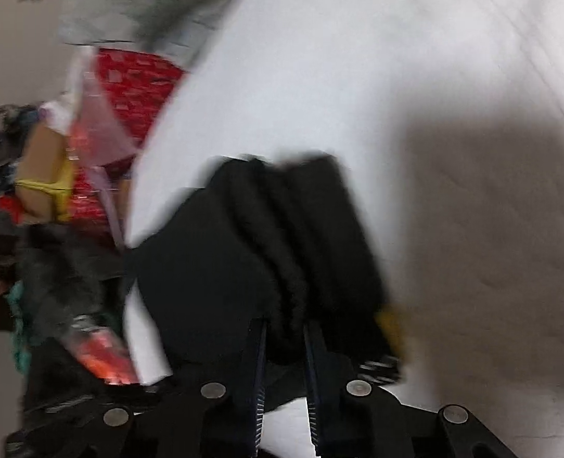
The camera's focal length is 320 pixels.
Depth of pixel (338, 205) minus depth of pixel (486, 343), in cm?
roughly 5.8 cm
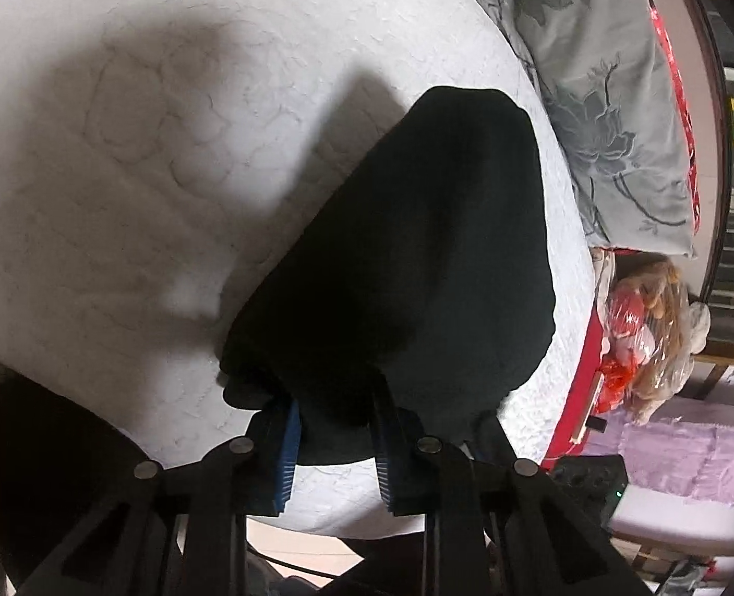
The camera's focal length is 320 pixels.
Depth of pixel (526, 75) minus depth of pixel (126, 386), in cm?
roughly 22.8 cm
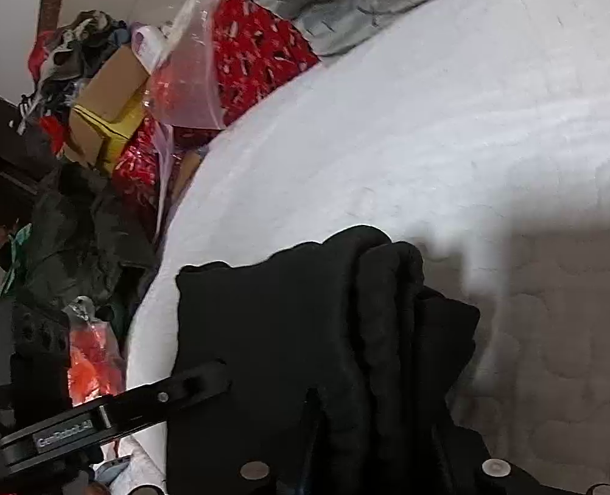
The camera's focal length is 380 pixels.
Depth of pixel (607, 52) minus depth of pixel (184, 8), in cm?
roughly -56.1 cm
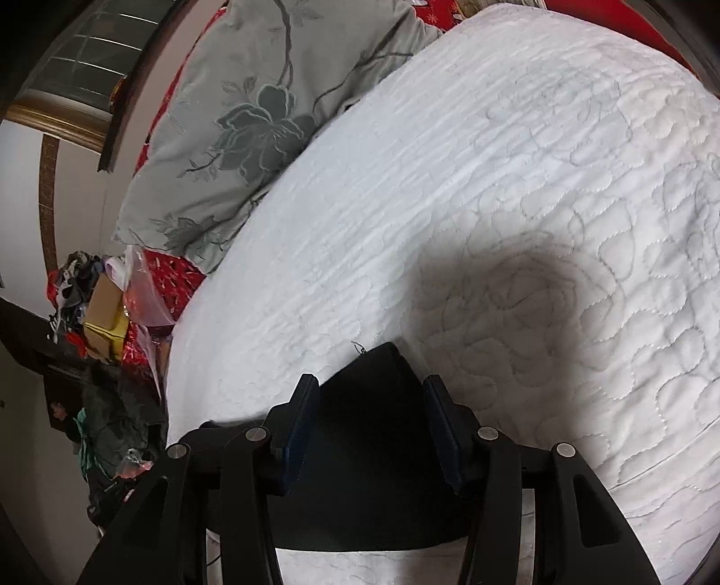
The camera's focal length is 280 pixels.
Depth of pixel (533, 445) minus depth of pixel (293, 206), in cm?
roughly -20.5 cm
